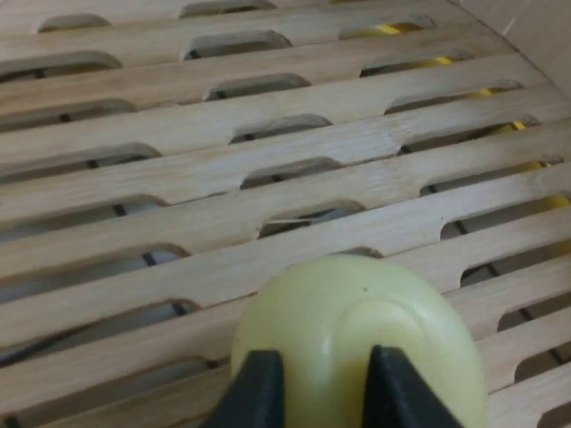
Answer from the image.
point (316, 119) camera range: 19 centimeters.
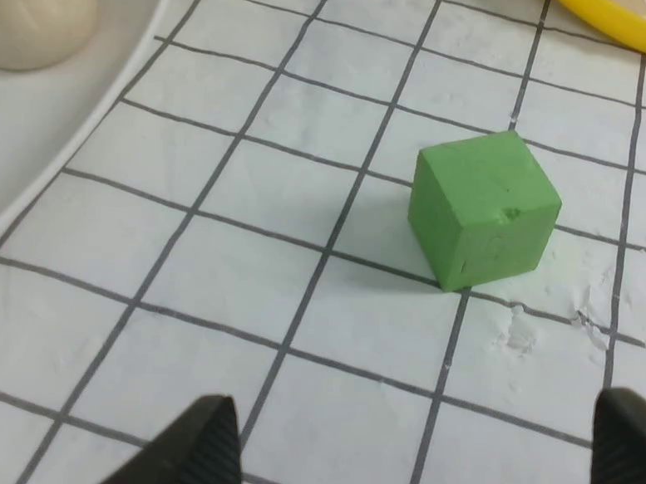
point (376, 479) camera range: 20 centimeters.
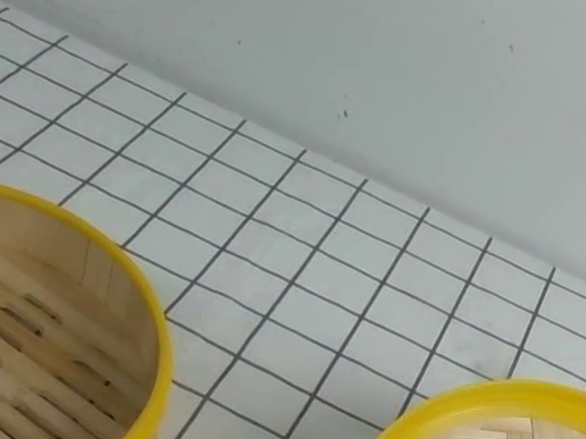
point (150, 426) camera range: 54 centimeters.
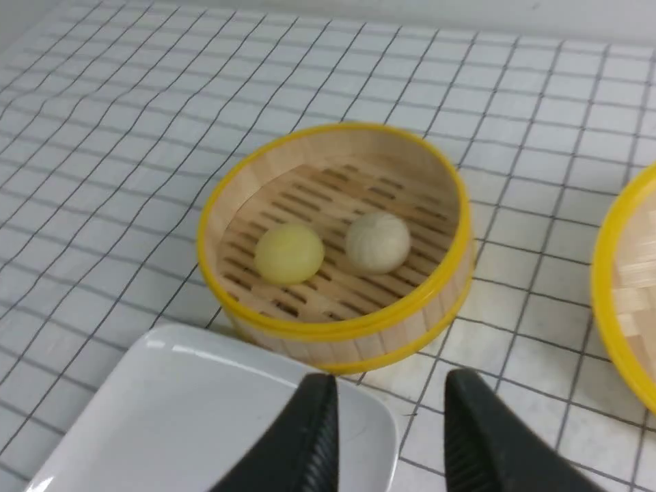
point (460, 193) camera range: 49 centimeters.
